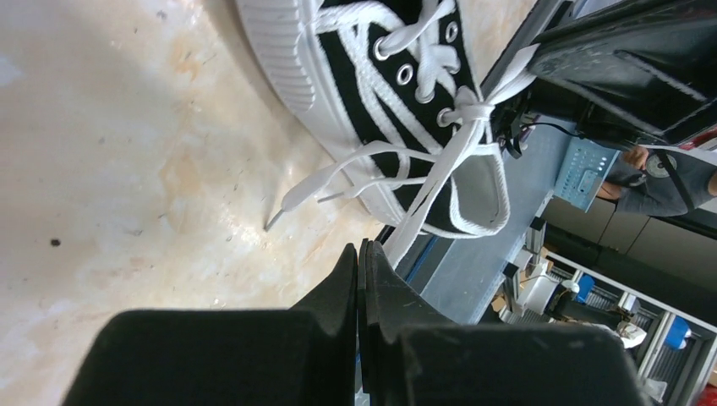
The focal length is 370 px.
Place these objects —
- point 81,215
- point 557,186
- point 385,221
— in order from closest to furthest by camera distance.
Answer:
point 81,215, point 385,221, point 557,186

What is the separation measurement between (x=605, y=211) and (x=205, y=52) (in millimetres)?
4335

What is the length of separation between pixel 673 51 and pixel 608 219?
4.215 meters

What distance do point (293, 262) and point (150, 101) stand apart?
134 millimetres

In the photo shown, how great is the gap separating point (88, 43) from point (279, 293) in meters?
0.170

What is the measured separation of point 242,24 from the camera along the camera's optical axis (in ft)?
0.483

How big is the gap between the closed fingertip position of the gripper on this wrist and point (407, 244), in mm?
18

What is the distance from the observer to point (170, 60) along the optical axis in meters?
0.132

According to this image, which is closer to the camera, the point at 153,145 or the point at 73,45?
the point at 73,45

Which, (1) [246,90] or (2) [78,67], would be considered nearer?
(2) [78,67]

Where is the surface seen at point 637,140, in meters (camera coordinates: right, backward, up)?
(0.259, -0.343, 0.059)

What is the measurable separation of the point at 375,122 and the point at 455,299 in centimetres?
46.9

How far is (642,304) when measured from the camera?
3034 mm

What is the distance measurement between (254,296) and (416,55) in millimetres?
163

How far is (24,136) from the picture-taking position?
4.33 inches

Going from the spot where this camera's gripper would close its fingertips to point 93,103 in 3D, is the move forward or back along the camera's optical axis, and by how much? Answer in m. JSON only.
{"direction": "back", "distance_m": 0.029}

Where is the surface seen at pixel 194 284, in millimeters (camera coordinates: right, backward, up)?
(-86, -182, -41)

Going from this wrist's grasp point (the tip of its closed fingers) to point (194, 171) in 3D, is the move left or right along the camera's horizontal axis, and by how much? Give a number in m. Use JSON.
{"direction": "left", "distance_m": 0.074}

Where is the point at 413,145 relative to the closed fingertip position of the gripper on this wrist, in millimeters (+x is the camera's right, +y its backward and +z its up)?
(23, -29, 48)

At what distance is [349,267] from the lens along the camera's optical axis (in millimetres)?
112

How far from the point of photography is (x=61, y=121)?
115 mm

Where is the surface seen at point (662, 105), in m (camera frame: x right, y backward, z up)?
(0.149, -0.181, 0.049)

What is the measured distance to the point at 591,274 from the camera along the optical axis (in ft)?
10.723

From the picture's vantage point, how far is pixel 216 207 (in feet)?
0.572

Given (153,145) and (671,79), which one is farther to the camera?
(671,79)

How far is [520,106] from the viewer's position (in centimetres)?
41.0

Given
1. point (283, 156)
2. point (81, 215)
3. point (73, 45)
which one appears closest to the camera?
point (73, 45)
